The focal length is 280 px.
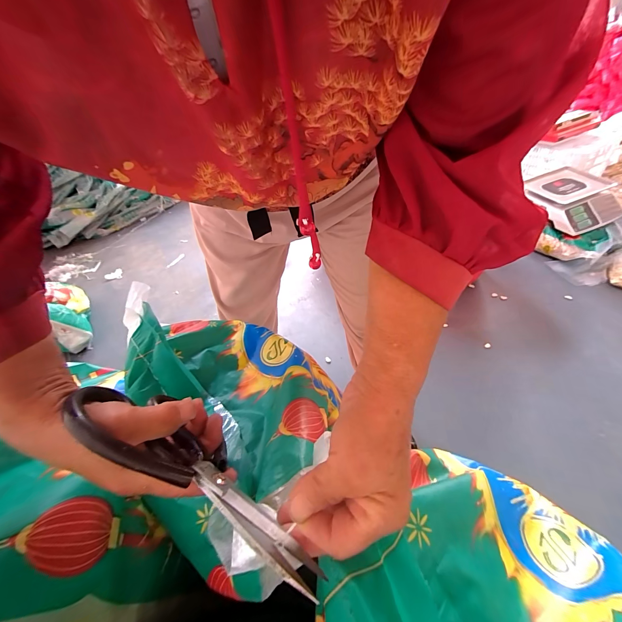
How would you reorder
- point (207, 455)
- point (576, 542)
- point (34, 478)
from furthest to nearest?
point (34, 478) → point (576, 542) → point (207, 455)

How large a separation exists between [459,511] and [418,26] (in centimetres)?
31.4

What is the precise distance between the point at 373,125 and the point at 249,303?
0.483 m

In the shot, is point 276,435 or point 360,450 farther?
point 276,435

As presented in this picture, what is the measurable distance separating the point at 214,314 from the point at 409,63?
47.62 inches

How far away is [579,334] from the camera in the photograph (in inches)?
38.01

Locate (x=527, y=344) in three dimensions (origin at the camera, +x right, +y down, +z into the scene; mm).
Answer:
(743, 116, 948)

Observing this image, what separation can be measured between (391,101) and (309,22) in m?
0.055

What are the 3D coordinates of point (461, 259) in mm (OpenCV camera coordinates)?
(96, -33, 176)

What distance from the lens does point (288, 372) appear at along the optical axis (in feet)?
1.176

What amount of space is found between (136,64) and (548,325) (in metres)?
1.296

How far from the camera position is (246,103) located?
159mm

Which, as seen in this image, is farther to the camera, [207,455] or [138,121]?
[207,455]

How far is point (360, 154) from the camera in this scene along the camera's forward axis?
200mm

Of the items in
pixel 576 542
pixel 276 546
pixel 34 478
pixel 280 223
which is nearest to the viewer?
pixel 276 546

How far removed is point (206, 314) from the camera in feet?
4.034

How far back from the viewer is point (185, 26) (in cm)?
12.5

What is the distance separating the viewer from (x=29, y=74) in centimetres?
13.7

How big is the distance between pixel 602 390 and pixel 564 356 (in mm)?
127

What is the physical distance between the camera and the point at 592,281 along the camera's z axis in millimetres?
1159

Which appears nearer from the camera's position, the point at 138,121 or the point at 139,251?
the point at 138,121

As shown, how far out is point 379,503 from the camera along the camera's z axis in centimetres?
15.2

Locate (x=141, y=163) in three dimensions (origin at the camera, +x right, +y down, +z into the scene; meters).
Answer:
(-0.119, -0.103, 0.194)
